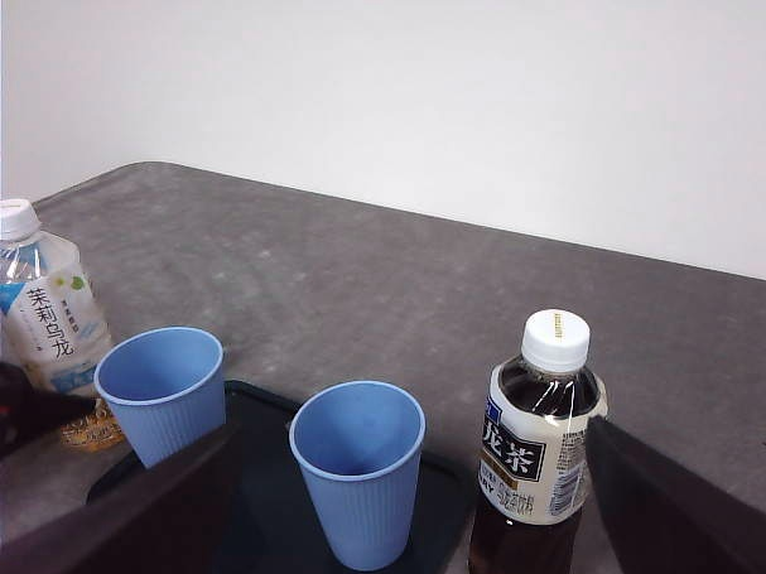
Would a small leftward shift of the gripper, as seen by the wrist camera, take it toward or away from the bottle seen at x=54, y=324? Toward
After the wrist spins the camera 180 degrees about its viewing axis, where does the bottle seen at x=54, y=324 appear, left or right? Right
